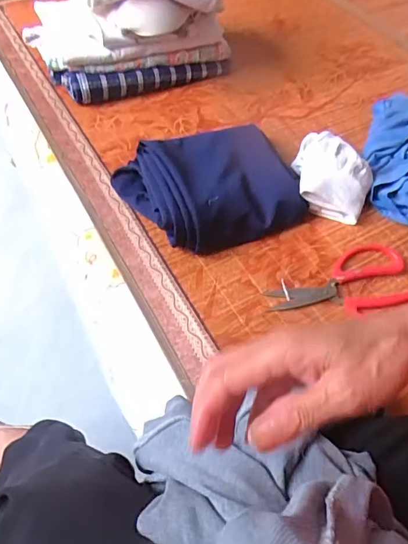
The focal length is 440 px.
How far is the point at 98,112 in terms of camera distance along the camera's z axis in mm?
717

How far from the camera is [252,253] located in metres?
0.569

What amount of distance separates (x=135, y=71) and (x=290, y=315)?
1.612 ft

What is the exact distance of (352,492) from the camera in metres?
0.260

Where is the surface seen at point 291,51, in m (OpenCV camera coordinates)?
(0.176, -0.446, 0.861)

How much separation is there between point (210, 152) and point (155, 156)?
82 mm

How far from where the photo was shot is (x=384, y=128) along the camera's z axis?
26.46 inches

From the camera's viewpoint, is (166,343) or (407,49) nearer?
(166,343)

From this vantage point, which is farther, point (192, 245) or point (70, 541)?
point (192, 245)

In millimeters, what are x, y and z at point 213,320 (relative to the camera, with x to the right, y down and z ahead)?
(10, 55, 513)

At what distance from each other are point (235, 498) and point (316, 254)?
1.125ft

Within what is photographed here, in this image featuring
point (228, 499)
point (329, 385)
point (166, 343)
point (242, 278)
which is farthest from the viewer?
point (242, 278)

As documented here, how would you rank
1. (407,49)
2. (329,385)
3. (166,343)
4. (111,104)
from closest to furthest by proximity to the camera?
(329,385) < (166,343) < (111,104) < (407,49)

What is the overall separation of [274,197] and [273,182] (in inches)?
1.13

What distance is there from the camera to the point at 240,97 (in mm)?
753

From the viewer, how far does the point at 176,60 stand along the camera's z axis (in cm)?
74.6

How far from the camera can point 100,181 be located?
62.3 cm

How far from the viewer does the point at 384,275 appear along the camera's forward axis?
55.4 centimetres

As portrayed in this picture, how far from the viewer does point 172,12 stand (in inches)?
26.63

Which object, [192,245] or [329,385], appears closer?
[329,385]

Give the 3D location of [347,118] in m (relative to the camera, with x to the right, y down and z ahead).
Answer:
(0.249, -0.267, 0.743)

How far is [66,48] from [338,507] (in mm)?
700

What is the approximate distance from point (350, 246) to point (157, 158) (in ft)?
0.906
